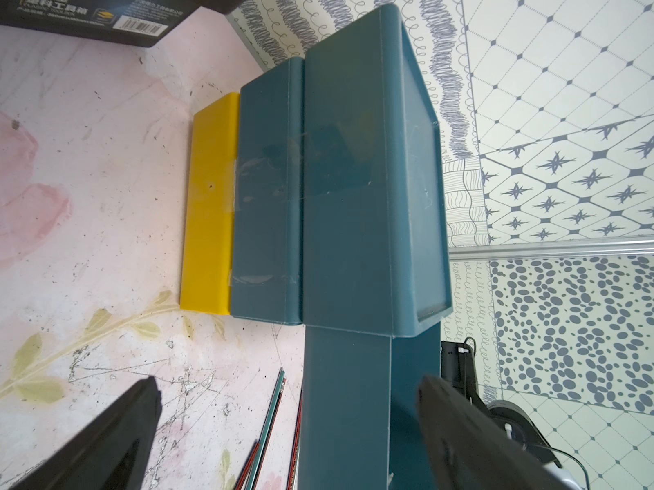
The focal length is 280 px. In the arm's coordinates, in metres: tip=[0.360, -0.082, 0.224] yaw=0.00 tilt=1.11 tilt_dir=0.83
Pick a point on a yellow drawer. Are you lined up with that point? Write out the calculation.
Yellow drawer: pixel (210, 203)
Where the gripper would land if lowered vertically: (76, 350)
Gap right in the picture ~ 0.070 m
Gap up in the picture ~ 0.122 m
Picture right, in the arm's axes = (cos(yaw), sin(yaw)) = (cos(0.00), sin(0.00)) = (1.000, 0.000)
Picture up, in the arm's axes = (-sin(yaw), cos(yaw)) = (0.000, 1.000)
Move = gap right * picture right + gap up * picture up = 0.070 * (1.000, 0.000) + 0.122 * (0.000, 1.000) = (0.070, 0.122) m
New position = tip + move = (0.360, -0.082) + (0.070, 0.122) = (0.430, 0.040) m
Length of the move = sqrt(0.070**2 + 0.122**2) = 0.141 m
Lined up (within 0.02 m)? 0.141 >= 0.02, so no
